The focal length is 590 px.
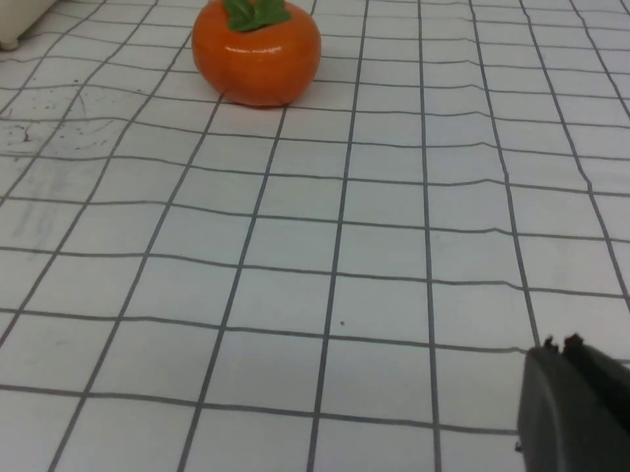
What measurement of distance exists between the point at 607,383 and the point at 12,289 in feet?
0.913

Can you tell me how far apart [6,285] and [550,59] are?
408mm

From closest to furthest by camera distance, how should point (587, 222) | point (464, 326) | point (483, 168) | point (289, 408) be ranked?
point (289, 408), point (464, 326), point (587, 222), point (483, 168)

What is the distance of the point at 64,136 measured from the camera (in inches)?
15.36

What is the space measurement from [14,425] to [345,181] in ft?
0.691

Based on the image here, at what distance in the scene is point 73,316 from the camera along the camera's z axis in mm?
280

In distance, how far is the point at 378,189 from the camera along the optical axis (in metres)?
0.350

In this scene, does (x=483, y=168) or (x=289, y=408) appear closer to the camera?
(x=289, y=408)

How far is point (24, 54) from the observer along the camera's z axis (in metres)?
0.473

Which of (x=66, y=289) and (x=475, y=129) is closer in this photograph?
(x=66, y=289)

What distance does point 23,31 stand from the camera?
1.564 feet

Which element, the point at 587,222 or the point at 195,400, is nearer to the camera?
the point at 195,400

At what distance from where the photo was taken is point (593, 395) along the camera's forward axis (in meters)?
0.089

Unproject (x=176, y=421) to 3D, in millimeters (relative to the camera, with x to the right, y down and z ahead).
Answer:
(-56, 75, 239)

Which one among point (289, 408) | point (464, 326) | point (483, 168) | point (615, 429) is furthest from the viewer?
point (483, 168)

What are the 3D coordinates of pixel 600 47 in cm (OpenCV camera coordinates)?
(23.0, -15.2, 48.0)

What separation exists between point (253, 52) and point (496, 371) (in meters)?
0.242

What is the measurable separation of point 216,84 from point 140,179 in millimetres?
90

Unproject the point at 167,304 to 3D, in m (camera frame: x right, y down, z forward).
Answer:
(-0.070, 0.033, 0.285)

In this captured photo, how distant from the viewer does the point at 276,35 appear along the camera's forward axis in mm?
379

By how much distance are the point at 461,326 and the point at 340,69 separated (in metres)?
0.255

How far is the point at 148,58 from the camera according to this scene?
469mm

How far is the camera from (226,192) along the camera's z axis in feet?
1.143
